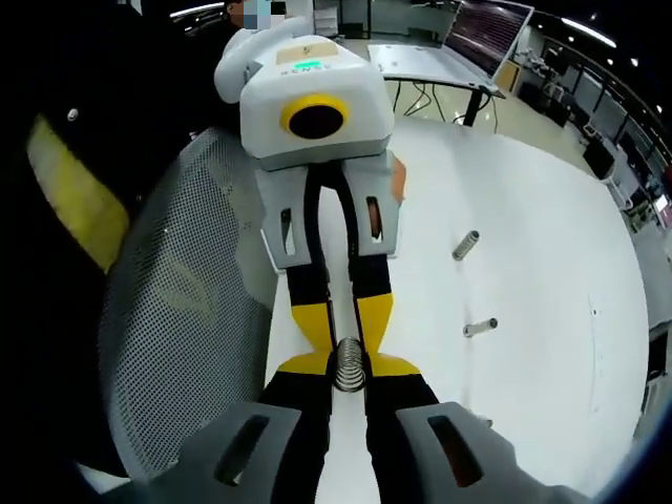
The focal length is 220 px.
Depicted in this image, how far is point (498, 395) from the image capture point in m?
0.192

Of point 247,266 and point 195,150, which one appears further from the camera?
point 247,266

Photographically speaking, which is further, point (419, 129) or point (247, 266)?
point (419, 129)

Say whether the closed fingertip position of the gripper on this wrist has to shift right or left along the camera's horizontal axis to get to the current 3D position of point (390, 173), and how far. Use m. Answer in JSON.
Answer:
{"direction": "right", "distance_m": 0.023}

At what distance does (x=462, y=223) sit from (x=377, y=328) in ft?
0.855

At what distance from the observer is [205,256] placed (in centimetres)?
20.9

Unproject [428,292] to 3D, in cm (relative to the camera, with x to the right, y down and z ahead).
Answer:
(10.5, 4.4, 26.1)

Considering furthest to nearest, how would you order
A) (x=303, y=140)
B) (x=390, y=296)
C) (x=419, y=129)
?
(x=419, y=129), (x=390, y=296), (x=303, y=140)

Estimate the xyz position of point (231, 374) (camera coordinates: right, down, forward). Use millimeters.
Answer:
(-135, 140, 213)

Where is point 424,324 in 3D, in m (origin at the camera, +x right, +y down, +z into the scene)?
(0.095, 0.081, 0.244)

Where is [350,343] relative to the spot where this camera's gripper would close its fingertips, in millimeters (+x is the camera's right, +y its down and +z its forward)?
(-1, -9, 4)

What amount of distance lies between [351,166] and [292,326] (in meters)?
0.197

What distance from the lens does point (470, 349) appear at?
0.225 m

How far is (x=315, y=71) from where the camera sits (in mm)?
59

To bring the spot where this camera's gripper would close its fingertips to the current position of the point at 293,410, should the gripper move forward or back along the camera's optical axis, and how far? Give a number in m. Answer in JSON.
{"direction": "back", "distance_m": 0.068}

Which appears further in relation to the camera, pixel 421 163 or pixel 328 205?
pixel 421 163

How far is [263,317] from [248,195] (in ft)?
0.533

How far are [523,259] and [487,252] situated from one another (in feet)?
0.249

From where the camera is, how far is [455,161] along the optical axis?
37.1cm

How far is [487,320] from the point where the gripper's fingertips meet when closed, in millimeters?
159

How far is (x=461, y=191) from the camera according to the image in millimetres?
335

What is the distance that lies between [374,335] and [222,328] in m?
0.186

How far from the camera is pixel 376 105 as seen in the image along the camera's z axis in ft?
0.247

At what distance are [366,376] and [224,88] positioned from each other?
0.496 feet

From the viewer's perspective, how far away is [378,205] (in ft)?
0.409

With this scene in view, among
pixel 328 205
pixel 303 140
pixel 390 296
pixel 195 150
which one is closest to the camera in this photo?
pixel 303 140

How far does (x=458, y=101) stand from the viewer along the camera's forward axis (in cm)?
203.0
